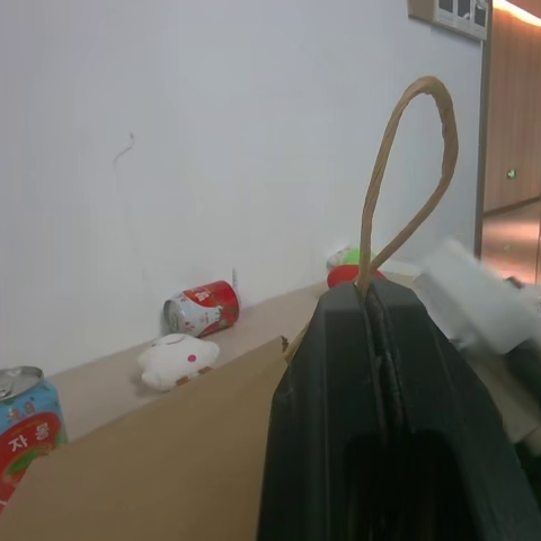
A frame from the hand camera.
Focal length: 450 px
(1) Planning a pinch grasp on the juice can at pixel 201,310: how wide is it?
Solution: 6.7 cm
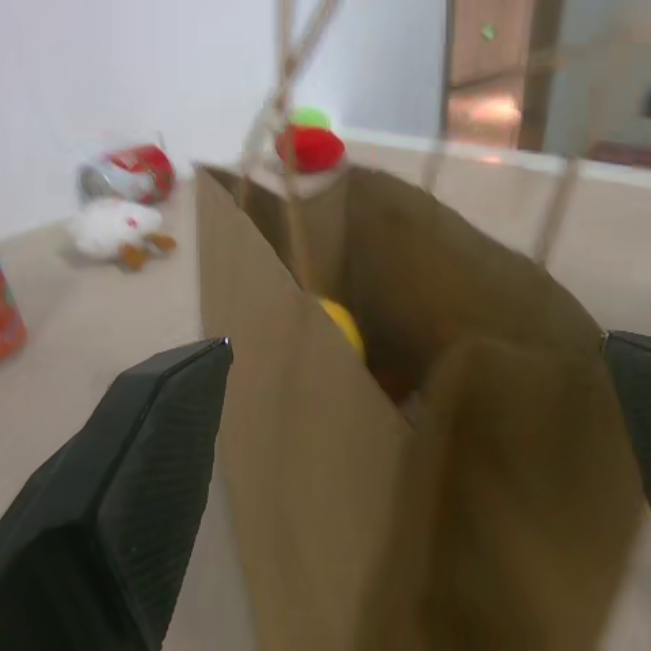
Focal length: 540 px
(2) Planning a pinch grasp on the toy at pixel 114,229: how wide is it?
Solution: 5.8 cm
